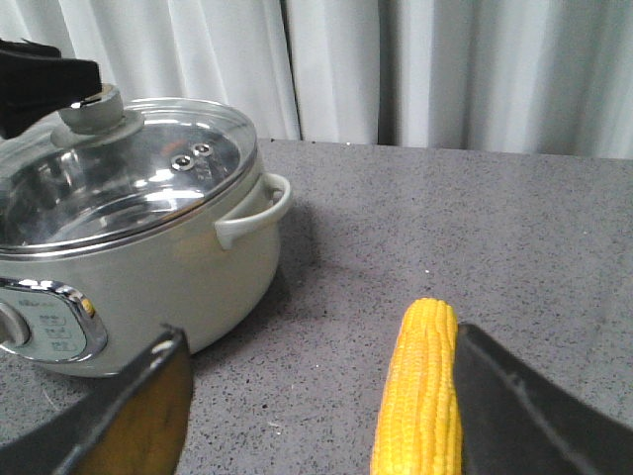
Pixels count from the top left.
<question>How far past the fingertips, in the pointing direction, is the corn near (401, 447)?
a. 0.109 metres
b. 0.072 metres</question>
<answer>a. 0.109 metres</answer>
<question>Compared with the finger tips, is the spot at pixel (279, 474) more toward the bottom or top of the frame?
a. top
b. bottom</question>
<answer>b. bottom</answer>
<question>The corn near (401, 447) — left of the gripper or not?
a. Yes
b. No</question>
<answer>b. No</answer>
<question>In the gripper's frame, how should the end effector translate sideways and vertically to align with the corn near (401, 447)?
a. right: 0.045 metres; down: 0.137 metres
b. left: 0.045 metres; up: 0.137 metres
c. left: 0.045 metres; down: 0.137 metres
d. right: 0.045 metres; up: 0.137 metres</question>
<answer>a. right: 0.045 metres; down: 0.137 metres</answer>
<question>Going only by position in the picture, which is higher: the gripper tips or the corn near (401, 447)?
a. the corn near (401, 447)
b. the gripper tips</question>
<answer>b. the gripper tips</answer>
